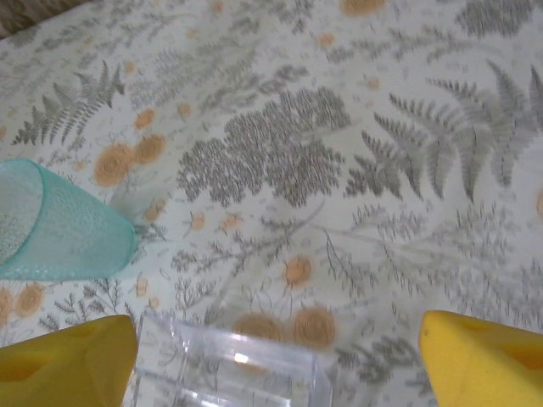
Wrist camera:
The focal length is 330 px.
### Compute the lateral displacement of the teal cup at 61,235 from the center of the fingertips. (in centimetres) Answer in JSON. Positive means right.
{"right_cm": -13.3}

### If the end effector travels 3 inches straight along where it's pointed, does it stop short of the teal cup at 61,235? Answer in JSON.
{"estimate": true}

